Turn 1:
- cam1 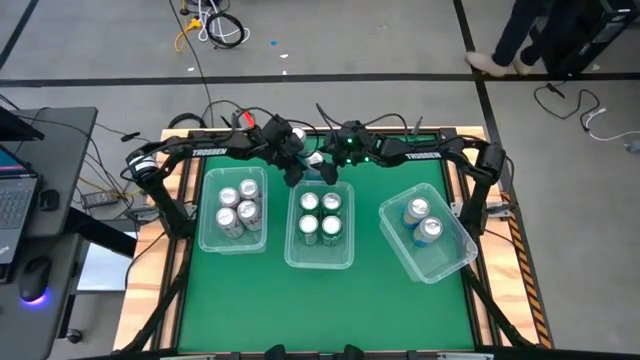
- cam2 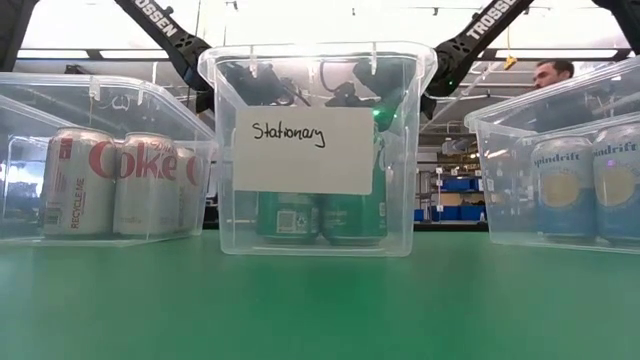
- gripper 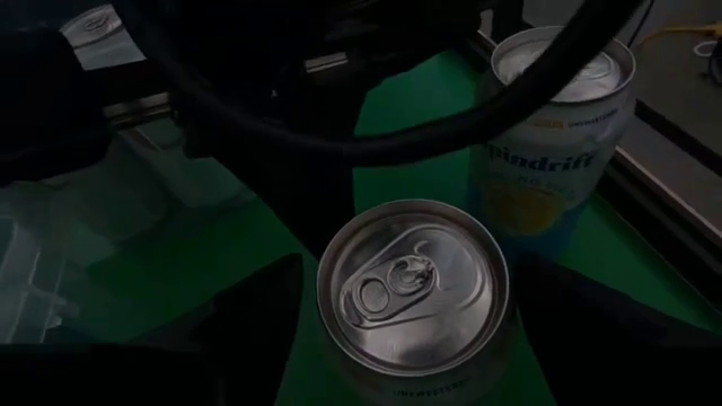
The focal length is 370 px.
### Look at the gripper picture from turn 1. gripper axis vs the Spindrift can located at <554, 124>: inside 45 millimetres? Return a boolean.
false

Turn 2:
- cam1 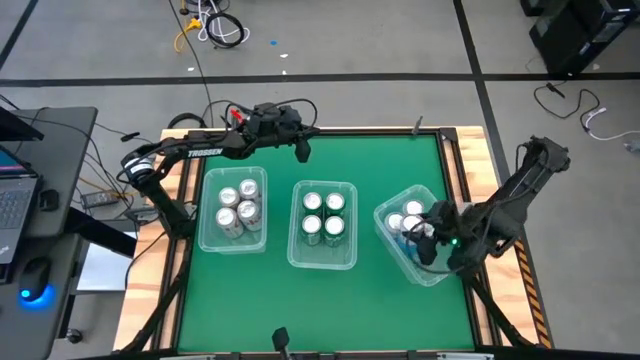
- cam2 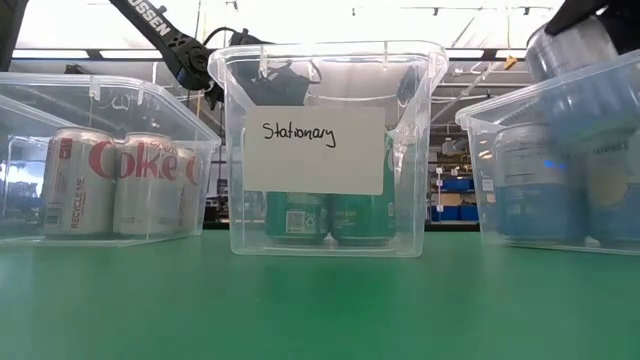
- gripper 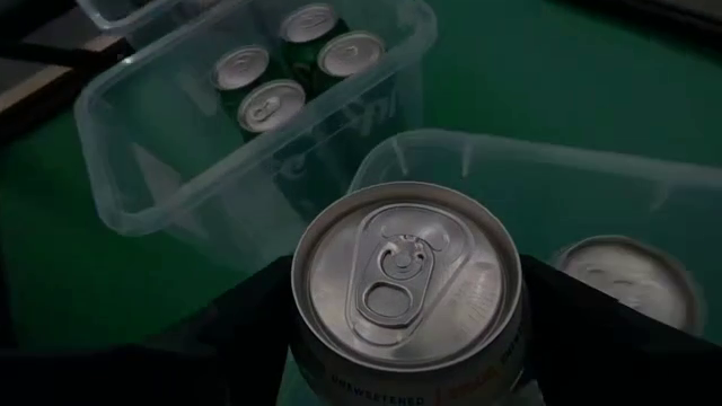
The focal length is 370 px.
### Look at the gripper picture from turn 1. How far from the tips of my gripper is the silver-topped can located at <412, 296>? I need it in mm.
9 millimetres

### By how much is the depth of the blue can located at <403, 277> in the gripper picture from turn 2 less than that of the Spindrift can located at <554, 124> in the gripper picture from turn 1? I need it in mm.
52 millimetres

